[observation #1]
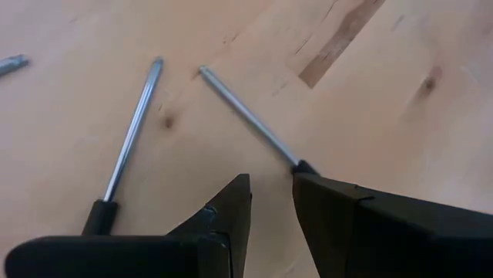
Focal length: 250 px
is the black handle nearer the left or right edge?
left

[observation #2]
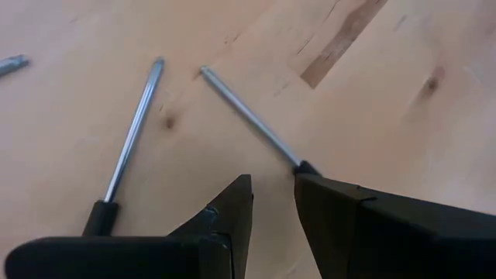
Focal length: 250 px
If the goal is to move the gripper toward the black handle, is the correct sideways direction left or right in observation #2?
left

